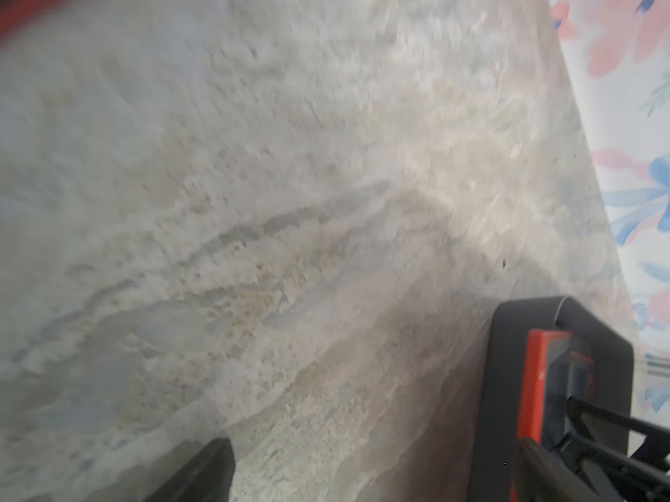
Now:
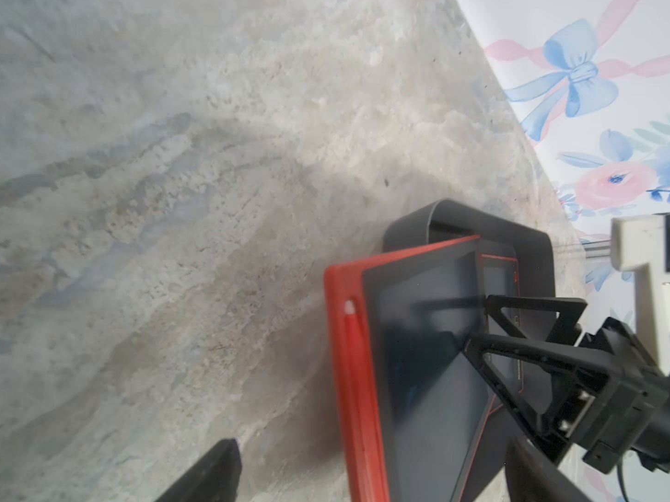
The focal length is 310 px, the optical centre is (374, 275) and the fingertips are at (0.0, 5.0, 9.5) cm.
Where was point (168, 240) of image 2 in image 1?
[353, 285]
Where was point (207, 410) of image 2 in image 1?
[343, 449]
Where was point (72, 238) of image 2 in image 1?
[297, 270]
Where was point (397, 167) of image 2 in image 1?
[513, 251]
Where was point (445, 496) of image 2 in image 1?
out of view
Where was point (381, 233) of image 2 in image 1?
[492, 311]
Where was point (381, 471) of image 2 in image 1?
out of view
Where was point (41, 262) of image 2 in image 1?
[275, 286]
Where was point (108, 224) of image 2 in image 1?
[321, 263]
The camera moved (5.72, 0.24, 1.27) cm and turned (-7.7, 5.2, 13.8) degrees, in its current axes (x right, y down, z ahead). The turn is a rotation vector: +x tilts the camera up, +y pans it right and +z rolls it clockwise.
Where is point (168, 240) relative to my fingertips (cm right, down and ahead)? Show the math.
Same point in image 1: (353, 285)
Lens distortion: small
Corrected for the turn = (353, 285) rotated by (7.7, -5.2, -13.8) degrees = (323, 252)
Disparity in x = 323 - 168 = 155 px
Pixels from centre = 323 - 374 = -51 px
Depth = (focal length * move right - pixels from centre * move ahead) / disparity = (310 * 5.72 - (-51) * 1.27) / 155 = (1773.2 - (-64.77)) / 155 = 1837.97 / 155 = 11.9 cm
Right of the camera = (x - centre x) * depth / focal length = (168 - 374) * 11.9 / 310 = -7.9 cm
Down from the camera = (y - centre y) * depth / focal length = (240 - 275) * 11.9 / 310 = -1.3 cm
From the fingertips = (right, down, depth) - fingertips = (-7.9, -1.3, 11.9) - (0.0, 5.0, 9.5) = (-7.9, -6.3, 2.4) cm
Between the fingers? no
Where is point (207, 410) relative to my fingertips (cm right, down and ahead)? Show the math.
Same point in image 1: (343, 449)
Lens distortion: small
Corrected for the turn = (343, 449) rotated by (7.7, -5.2, -13.8) degrees = (353, 404)
Disparity in x = 353 - 207 = 146 px
Pixels from centre = 353 - 374 = -21 px
Depth = (focal length * move right - pixels from centre * move ahead) / disparity = (310 * 5.72 - (-21) * 1.27) / 146 = (1773.2 - (-26.67)) / 146 = 1799.87 / 146 = 12.3 cm
Right of the camera: about -6.6 cm
Down from the camera: about 5.0 cm
From the fingertips = (right, down, depth) - fingertips = (-6.6, 5.0, 12.3) - (0.0, 5.0, 9.5) = (-6.6, 0.0, 2.8) cm
Between the fingers? no
